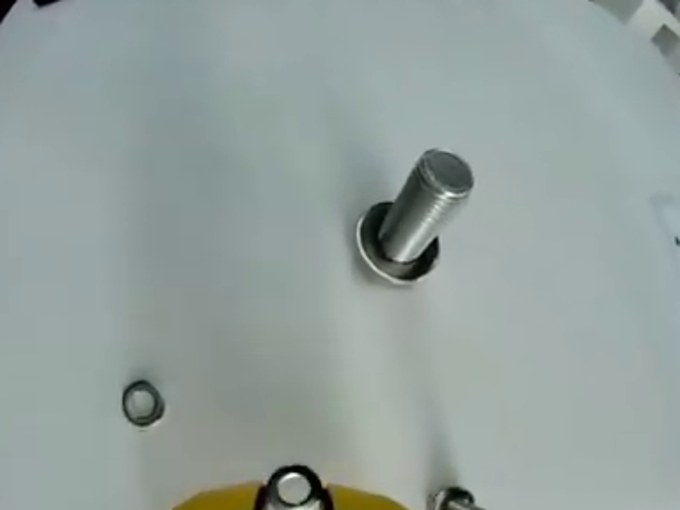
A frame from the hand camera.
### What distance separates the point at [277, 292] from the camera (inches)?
Around 6 inches

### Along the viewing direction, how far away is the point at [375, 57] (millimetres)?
Around 228 millimetres

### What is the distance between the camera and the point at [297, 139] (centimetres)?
Around 19 centimetres

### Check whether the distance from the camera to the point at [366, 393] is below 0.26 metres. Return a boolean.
True

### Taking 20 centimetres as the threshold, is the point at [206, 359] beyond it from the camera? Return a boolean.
False

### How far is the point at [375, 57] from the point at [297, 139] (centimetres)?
Around 10 centimetres

